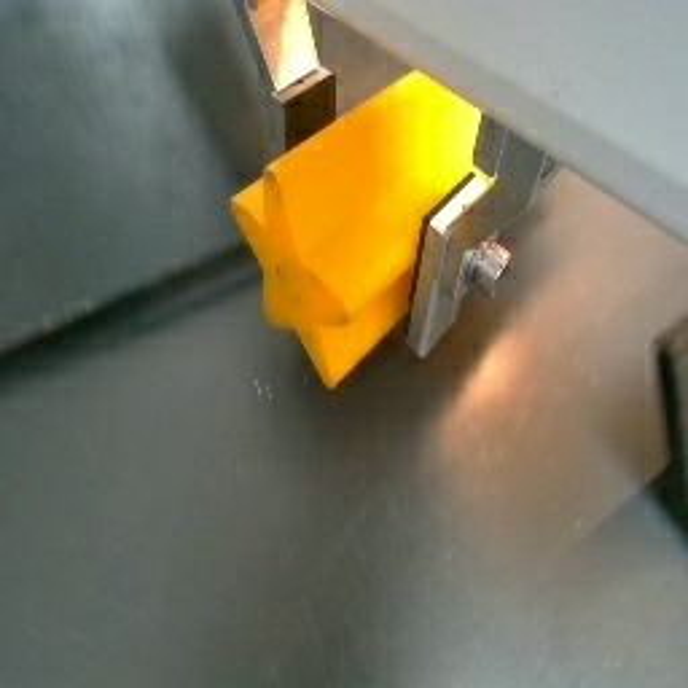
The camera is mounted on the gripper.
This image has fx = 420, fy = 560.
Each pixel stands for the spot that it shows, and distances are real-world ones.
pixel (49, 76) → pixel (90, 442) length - 0.105 meters.
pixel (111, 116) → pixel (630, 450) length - 0.209 meters.
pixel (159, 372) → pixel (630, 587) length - 0.161 meters.
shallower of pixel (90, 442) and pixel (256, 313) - Pixel (90, 442).
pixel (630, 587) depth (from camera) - 0.116 meters.
